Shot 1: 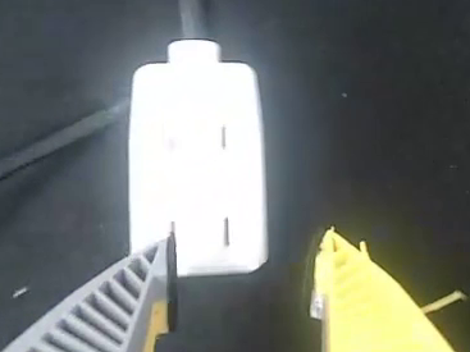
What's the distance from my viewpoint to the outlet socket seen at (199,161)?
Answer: It's roughly 5.4 inches from the lens.
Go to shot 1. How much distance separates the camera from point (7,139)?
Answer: Maybe 6.0 inches.
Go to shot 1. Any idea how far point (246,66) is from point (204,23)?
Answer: About 0.6 inches.
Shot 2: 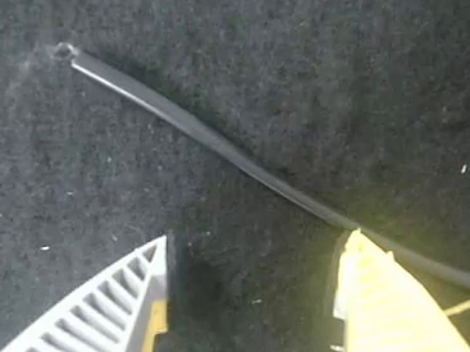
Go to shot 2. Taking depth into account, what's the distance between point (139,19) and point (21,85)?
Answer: Best guess: 1.2 inches.
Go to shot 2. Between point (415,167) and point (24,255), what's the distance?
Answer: approx 3.5 inches
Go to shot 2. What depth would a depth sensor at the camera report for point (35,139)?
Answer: Close to 5.1 inches.
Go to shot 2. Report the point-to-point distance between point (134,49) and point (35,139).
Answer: The distance is about 1.2 inches.
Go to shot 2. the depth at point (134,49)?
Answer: I'd estimate 5.0 inches.
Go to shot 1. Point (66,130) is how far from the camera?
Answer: 6.0 inches or so.
